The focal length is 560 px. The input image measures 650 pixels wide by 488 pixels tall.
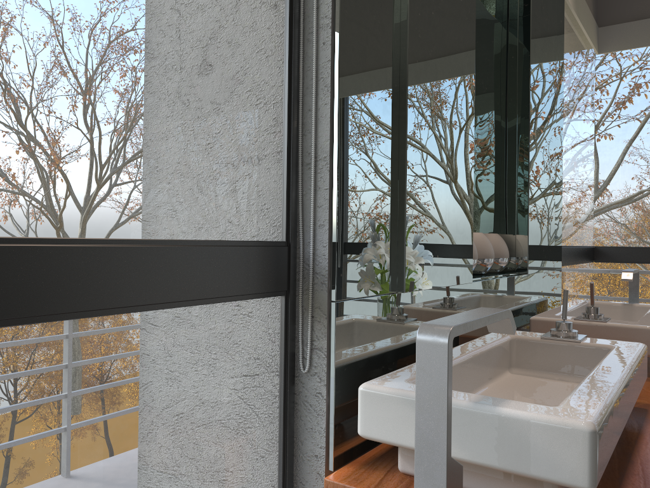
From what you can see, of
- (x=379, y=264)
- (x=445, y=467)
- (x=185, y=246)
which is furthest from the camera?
(x=379, y=264)

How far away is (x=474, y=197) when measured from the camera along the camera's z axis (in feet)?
6.62

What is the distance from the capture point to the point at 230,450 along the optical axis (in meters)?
4.50

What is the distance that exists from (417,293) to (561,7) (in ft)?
5.88

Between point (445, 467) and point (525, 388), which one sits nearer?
point (445, 467)

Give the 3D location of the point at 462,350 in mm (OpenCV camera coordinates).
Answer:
(292, 238, 1198)

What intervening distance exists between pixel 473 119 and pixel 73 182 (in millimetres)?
2194

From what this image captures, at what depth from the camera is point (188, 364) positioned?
4.93 m

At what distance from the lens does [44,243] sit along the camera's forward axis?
617 mm

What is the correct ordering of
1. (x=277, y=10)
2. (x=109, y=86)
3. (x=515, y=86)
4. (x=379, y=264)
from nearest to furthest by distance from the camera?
(x=379, y=264) → (x=515, y=86) → (x=109, y=86) → (x=277, y=10)

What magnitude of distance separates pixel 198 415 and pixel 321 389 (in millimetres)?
4076

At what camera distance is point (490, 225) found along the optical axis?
198 centimetres

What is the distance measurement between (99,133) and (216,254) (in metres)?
19.8

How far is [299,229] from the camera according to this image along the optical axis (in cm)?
99

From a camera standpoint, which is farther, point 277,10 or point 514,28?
point 277,10

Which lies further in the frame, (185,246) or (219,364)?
(219,364)

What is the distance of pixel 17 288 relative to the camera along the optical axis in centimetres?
59

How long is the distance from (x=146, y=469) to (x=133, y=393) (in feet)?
169

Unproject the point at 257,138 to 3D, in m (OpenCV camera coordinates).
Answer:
(-0.62, -0.92, 5.20)

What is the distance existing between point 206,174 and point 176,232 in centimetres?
65

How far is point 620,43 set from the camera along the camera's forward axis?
3.16 m

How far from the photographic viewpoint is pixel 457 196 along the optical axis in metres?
1.36

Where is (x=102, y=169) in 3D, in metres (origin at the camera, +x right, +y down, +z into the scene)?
(-7.46, -2.31, 18.88)
